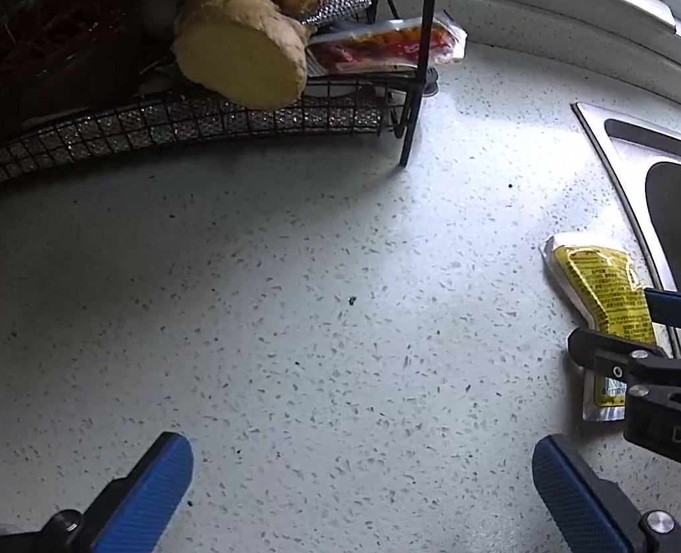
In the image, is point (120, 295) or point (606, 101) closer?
point (120, 295)

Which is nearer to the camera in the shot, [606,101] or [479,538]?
[479,538]

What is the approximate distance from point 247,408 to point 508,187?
0.18 m

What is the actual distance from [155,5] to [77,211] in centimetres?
13.0

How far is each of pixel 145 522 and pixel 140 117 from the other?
0.17 meters

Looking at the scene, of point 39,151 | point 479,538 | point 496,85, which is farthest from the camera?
point 496,85

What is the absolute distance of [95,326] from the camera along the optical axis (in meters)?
0.16

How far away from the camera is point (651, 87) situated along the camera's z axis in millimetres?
290

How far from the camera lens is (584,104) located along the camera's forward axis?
0.820 feet

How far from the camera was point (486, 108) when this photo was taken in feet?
0.78

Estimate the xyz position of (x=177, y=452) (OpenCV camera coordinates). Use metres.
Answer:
(-0.046, 0.048, 0.098)

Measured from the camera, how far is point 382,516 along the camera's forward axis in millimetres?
134

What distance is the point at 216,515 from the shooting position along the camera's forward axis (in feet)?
0.43

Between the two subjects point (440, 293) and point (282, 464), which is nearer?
point (282, 464)

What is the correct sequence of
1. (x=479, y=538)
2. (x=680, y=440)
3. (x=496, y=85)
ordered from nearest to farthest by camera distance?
(x=680, y=440) < (x=479, y=538) < (x=496, y=85)

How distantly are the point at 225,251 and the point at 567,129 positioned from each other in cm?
23.9

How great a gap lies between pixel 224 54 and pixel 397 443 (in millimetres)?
160

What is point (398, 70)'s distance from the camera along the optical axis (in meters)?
0.16

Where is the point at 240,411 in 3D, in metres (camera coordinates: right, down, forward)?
(-0.040, 0.053, 0.150)

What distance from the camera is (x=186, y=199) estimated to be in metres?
0.19

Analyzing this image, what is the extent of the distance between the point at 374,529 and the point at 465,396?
6.6 cm

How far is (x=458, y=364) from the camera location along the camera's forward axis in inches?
6.39

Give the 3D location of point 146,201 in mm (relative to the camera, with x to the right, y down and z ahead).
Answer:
(-102, -41, 192)
